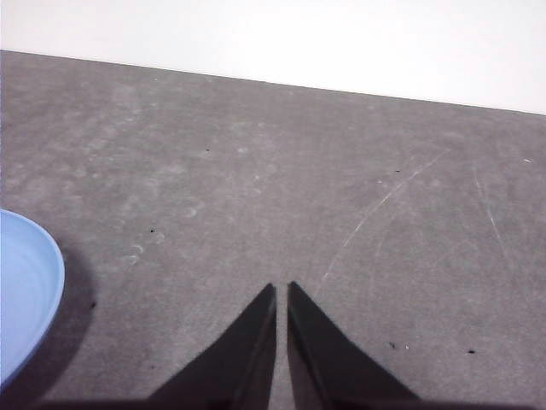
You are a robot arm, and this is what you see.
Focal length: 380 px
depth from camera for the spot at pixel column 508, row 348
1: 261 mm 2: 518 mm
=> 1
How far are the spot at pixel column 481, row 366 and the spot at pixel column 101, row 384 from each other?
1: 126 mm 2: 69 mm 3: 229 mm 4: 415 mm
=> 3
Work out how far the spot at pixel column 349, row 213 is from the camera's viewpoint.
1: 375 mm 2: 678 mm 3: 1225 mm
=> 1
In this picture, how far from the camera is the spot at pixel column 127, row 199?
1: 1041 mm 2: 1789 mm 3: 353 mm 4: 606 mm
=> 3
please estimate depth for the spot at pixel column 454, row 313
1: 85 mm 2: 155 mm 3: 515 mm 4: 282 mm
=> 4
